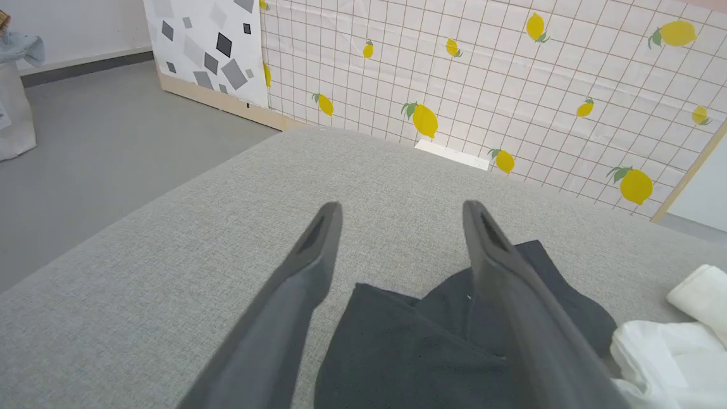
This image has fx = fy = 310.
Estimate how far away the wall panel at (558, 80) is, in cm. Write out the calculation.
Physical size ≈ 124.6 cm
Edge pixels: (265, 0), (720, 125)
Size in pixels = √((720 − 265)² + (125 − 0)²) = 472 px
Depth = focal length × physical size / size in pixels = 310 × 124.6 / 472 = 81.8 cm
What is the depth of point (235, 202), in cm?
29.3
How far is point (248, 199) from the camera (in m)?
0.298
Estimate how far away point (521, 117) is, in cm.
84.5
